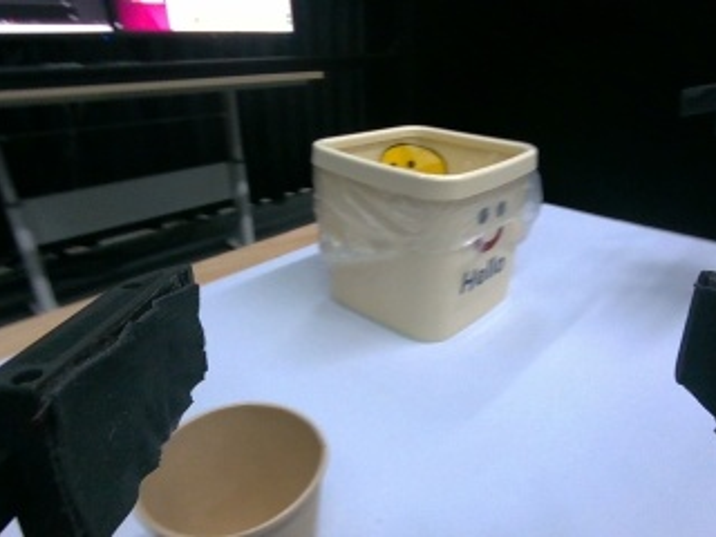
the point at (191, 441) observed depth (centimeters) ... 22.5
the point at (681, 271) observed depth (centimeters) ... 52.1
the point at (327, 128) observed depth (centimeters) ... 295.3
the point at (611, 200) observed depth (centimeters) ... 101.1
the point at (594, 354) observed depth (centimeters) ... 39.0
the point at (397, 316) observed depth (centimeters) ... 42.5
